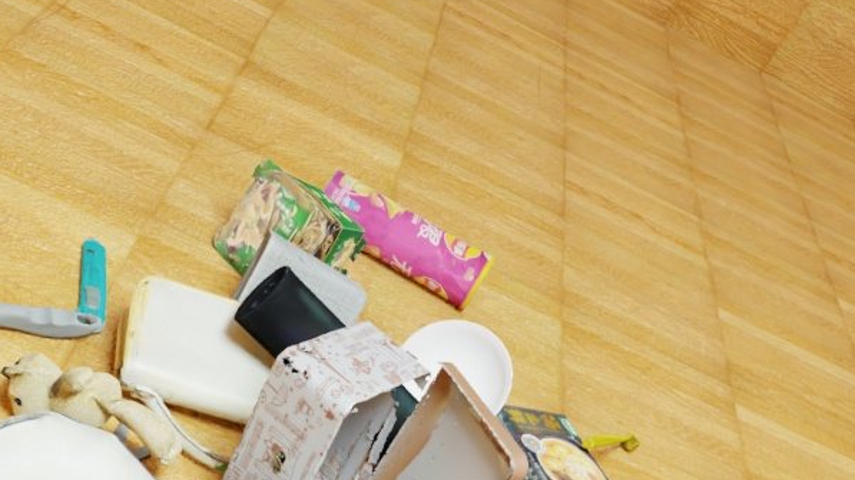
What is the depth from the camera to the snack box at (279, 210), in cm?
141.4
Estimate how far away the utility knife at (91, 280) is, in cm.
125.8
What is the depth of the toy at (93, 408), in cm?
107.6
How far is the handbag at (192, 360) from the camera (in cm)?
118.4
